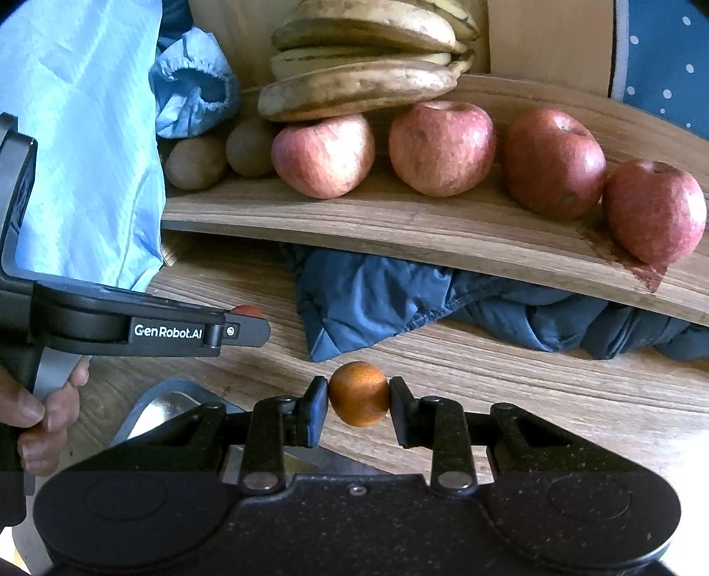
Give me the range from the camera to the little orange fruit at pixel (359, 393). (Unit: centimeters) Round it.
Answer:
13 cm.
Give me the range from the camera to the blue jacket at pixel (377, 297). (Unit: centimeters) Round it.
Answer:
20 cm.
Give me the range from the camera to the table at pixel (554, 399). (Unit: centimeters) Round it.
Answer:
17 cm.
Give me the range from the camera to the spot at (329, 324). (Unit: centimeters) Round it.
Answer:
21 cm.
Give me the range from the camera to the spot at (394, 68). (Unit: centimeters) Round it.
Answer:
14 cm.
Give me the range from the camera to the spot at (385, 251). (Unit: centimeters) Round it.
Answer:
19 cm.
